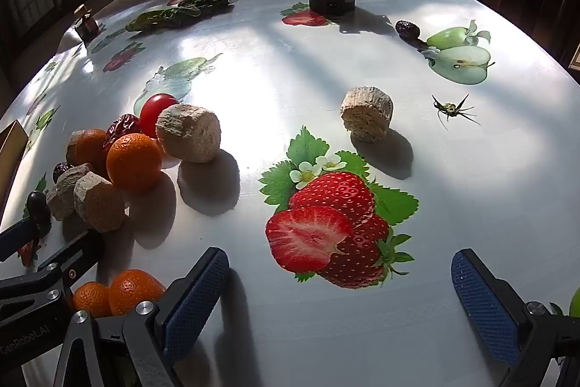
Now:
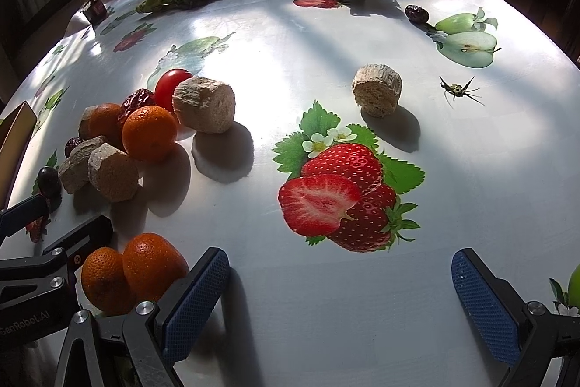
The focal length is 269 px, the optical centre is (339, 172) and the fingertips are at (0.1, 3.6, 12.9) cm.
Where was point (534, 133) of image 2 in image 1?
[531, 150]
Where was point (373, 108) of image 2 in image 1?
[363, 133]
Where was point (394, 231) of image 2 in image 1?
[387, 265]
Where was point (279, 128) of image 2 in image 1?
[266, 157]
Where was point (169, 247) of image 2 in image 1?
[154, 285]
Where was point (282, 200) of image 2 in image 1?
[270, 234]
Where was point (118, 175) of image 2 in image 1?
[104, 205]
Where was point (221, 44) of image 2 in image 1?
[209, 65]
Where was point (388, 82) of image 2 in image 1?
[378, 106]
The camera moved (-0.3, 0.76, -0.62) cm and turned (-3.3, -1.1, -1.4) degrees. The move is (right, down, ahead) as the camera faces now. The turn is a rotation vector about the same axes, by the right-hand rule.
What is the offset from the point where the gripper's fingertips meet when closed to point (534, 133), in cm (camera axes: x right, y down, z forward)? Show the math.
In image 1: (531, 150)
Lens distortion: too large to triangulate
Estimated depth ≈ 14.7 cm
Right of the camera ≈ 13.3 cm
Down from the camera ≈ -2.7 cm
Offset = (right, down, depth) - fingertips = (13.3, -2.7, 14.7) - (0.1, 3.6, 12.9) = (13.2, -6.3, 1.8) cm
Would the fingertips close on that exact spot? no
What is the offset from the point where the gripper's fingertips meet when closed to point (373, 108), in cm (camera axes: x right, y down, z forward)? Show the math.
In image 1: (363, 133)
Lens distortion: too large to triangulate
Estimated depth ≈ 15.6 cm
Right of the camera = (x - centre x) * depth / focal length = (373 - 339) * 15.6 / 269 = 2.0 cm
Down from the camera = (y - centre y) * depth / focal length = (108 - 172) * 15.6 / 269 = -3.7 cm
Offset = (right, down, depth) - fingertips = (2.0, -3.7, 15.6) - (0.1, 3.6, 12.9) = (1.9, -7.3, 2.7) cm
Would the fingertips close on that exact spot? no
